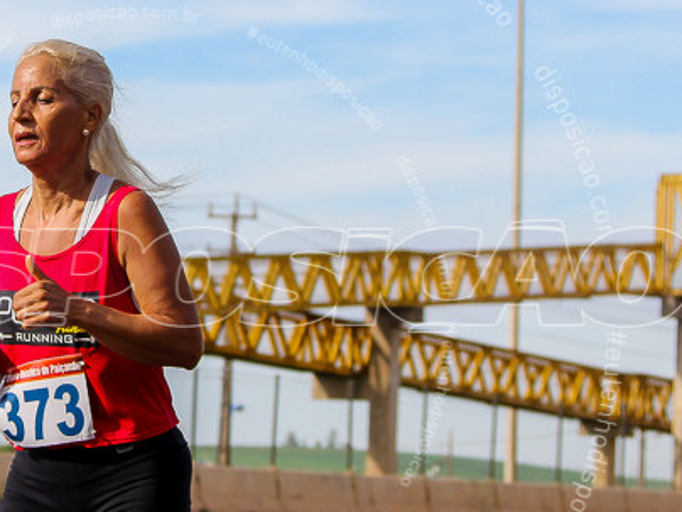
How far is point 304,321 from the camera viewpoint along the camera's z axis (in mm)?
48212

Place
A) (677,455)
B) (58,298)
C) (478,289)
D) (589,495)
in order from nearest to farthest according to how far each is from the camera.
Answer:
(58,298)
(589,495)
(478,289)
(677,455)

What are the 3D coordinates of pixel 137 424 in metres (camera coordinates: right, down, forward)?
(-0.50, 0.42, 4.66)

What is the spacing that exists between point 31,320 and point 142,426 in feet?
1.48

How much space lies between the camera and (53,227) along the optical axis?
4764 millimetres

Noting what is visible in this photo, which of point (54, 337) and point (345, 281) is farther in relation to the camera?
point (345, 281)

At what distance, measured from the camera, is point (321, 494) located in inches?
1062

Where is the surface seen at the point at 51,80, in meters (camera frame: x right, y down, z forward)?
(-0.72, -0.44, 4.73)

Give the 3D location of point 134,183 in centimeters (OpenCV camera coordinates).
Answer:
(-54, -19, 494)

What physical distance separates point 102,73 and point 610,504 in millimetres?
27243

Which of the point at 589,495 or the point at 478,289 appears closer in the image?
the point at 589,495

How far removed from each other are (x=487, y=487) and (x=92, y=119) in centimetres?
2490

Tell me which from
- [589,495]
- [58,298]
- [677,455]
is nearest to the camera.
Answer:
[58,298]

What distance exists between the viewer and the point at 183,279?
470 centimetres

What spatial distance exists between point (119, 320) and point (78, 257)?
32 cm

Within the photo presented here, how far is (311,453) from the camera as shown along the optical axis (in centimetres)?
2872

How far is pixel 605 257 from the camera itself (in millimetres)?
47488

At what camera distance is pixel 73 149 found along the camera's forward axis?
15.7 ft

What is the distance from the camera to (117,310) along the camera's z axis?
451cm

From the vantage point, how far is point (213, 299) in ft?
128

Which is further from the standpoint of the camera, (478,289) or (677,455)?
(677,455)

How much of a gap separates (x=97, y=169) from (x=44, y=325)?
51 centimetres

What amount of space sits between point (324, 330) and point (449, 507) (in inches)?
847
